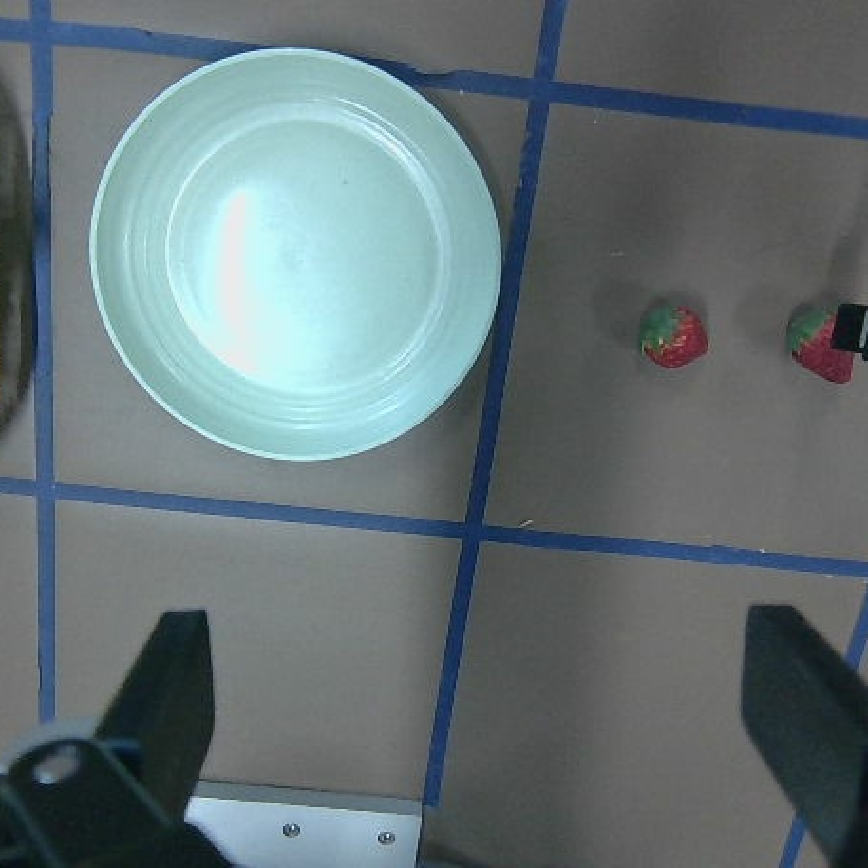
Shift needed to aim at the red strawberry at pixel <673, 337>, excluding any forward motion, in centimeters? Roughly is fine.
11 centimeters right; 2 centimeters up
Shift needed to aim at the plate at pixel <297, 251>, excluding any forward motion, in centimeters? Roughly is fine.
8 centimeters left; 6 centimeters up
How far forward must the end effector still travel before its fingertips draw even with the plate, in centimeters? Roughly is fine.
~30 centimeters
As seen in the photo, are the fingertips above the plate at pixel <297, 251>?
no
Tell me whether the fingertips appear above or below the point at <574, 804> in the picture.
above
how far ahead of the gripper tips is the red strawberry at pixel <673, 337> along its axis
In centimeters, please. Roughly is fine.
~29 centimeters
